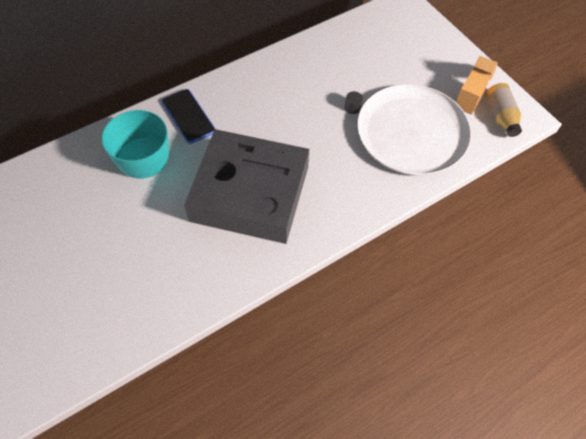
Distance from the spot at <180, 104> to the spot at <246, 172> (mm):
271
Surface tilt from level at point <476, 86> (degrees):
0
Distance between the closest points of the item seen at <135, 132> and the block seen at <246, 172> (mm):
79
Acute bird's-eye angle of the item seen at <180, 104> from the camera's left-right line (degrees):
59
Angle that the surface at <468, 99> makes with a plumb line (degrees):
0
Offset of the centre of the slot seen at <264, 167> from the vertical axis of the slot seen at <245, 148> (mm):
60
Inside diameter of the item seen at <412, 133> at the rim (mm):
236
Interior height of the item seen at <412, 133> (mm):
18
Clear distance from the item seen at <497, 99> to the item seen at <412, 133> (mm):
61
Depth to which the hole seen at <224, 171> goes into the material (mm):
53
